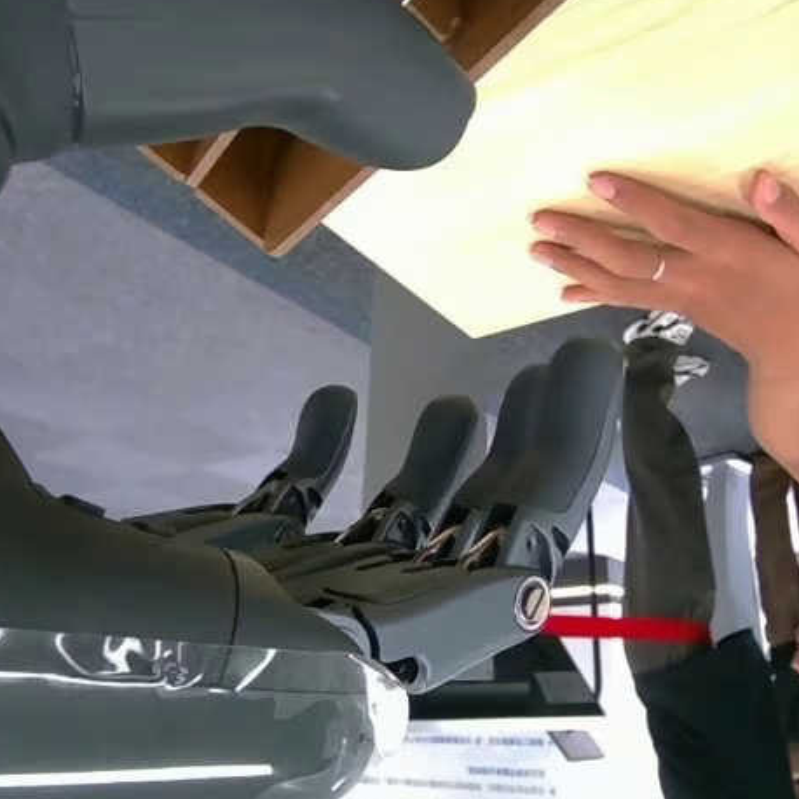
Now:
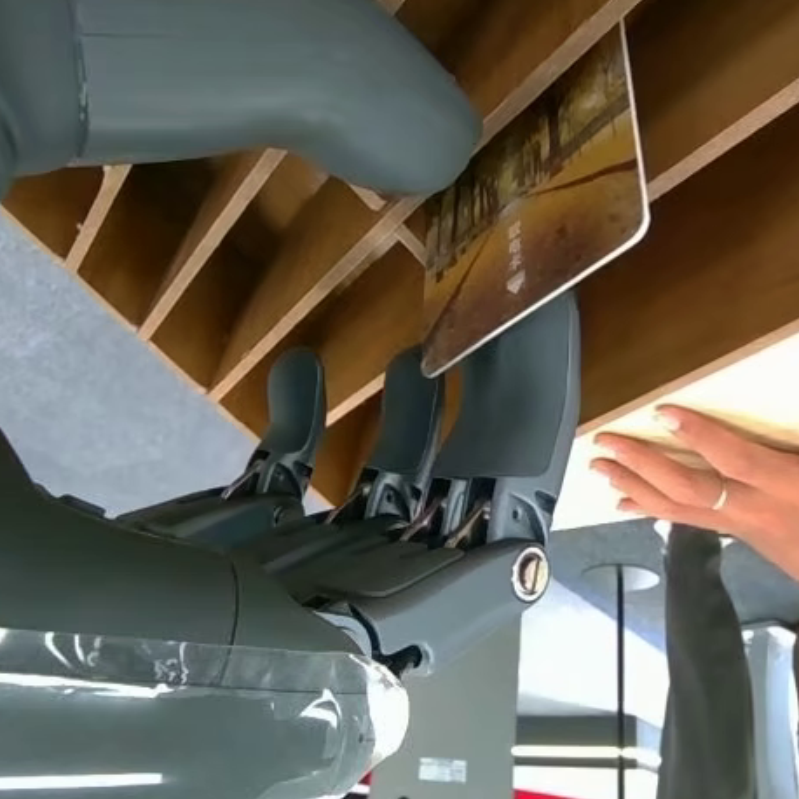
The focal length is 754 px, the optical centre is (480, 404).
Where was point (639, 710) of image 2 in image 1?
[608, 550]
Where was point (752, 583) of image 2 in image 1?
[710, 419]
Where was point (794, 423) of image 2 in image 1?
[727, 182]
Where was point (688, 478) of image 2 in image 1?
[626, 249]
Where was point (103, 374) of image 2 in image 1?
[39, 254]
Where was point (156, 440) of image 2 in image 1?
[105, 321]
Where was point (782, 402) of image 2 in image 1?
[714, 159]
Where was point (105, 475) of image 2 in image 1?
[59, 362]
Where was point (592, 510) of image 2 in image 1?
[538, 302]
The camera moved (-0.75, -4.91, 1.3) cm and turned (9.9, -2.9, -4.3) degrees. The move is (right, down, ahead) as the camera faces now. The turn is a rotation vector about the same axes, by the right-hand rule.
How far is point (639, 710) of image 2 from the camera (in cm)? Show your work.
Same point in image 1: (608, 550)
Lens distortion: small
Corrected for the turn = (608, 550) rotated by (-9.9, 2.9, 4.3) degrees = (638, 705)
Disparity in y = 705 - 710 = -5 px, too small to triangulate
Depth ≈ 384.6 cm
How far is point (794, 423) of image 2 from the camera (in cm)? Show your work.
Same point in image 1: (727, 182)
Lens distortion: small
Corrected for the turn = (727, 182) rotated by (-9.9, 2.9, 4.3) degrees = (772, 335)
Disparity in y = 335 - 423 = -88 px
Pixels from centre = 335 - 404 = -69 px
Depth = (focal length × move down - pixels from centre × move ahead) / disparity = (754 × (-4.91) - (-69) × 1.3) / (-88) = (-3702.14 - (-89.7)) / (-88) = -3612.44 / (-88) = 41.1 cm
